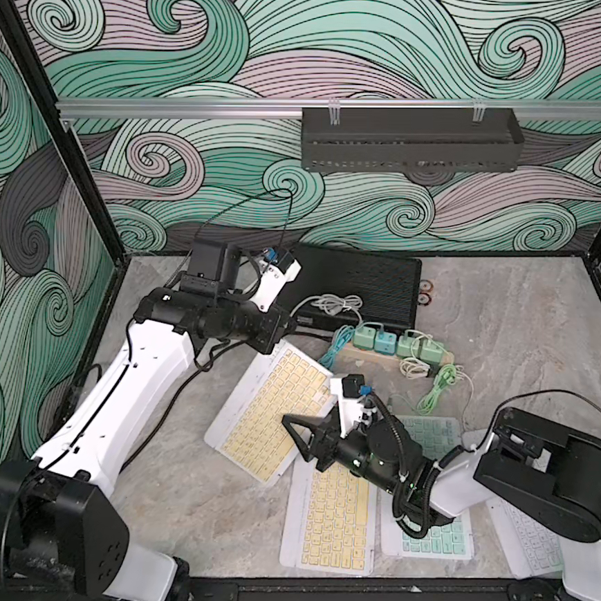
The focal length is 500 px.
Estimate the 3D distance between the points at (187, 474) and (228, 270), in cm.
44.7
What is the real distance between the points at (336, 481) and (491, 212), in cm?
71.8
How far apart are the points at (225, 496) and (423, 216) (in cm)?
75.1
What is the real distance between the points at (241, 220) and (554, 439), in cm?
89.0
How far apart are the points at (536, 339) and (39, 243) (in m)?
1.02
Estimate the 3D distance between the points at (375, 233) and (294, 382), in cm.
53.2
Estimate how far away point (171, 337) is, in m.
0.53
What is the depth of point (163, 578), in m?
0.63
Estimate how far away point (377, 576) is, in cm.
78.5
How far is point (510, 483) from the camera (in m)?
0.50
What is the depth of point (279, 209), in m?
1.18
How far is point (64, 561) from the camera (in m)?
0.42
